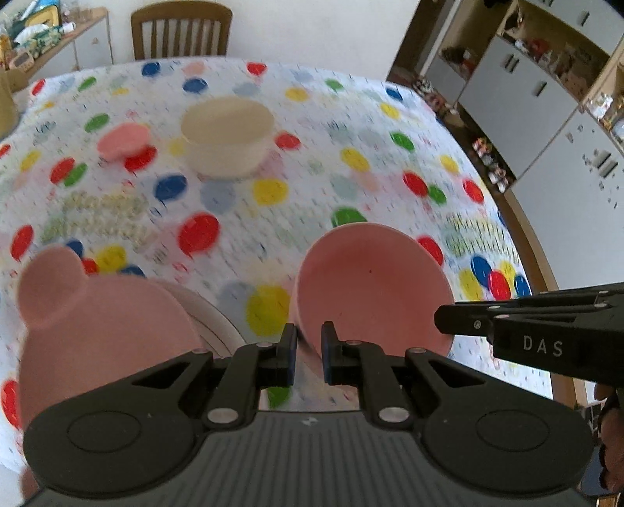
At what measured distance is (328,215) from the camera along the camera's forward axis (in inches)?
13.06

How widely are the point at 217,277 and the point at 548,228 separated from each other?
207.1 cm

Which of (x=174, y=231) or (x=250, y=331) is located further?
(x=174, y=231)

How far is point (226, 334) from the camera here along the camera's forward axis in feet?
0.686

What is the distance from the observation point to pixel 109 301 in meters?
0.188

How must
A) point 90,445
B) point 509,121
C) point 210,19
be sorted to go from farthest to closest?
point 509,121, point 210,19, point 90,445

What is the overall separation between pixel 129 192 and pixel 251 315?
0.671ft

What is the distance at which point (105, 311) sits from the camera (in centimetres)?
18.6

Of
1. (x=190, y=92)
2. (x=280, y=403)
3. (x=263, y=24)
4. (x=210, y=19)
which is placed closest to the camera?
(x=280, y=403)

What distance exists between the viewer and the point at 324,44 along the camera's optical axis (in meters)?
1.013

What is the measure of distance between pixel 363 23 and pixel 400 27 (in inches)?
6.99

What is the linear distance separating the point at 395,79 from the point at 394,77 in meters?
0.033

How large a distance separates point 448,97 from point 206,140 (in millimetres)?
2805

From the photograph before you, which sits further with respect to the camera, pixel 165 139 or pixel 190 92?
pixel 190 92

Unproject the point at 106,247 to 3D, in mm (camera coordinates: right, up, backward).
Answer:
(-209, 13, -250)

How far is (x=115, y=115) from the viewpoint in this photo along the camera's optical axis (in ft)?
1.138

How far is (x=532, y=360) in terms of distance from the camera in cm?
8.5

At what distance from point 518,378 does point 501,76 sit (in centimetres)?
240.8

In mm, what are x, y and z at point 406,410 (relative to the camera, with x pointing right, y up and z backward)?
(23, -35, -60)

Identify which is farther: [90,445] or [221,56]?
[221,56]

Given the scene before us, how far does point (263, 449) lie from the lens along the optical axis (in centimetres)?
4.8

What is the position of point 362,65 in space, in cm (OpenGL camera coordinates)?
(25.4, 90.6, -112.5)

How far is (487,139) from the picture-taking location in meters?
1.942
